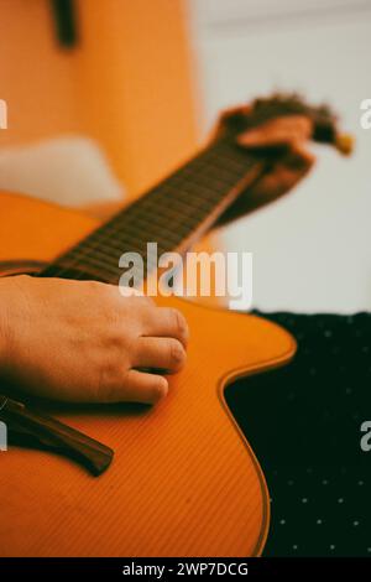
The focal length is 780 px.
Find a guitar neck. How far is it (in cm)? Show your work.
Position in the image: (165, 214)
Endpoints: (41, 274), (254, 157)
Span in the image = √((254 - 41)² + (274 - 157)²) = 243 px
Physical span ≈ 28.4 cm
Depth = focal length × physical span / span in the image = 780 × 28.4 / 243 = 91.2 cm
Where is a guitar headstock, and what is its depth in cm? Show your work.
Position in the image: (288, 109)
Endpoints: (226, 112), (351, 138)
Span in the image = √((351 - 226)² + (138 - 112)²) = 128 px
Physical span ≈ 18.8 cm
Depth = focal length × physical span / span in the image = 780 × 18.8 / 128 = 114.6 cm
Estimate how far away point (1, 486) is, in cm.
64.8
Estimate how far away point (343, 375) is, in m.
0.797
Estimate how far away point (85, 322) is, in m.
0.710
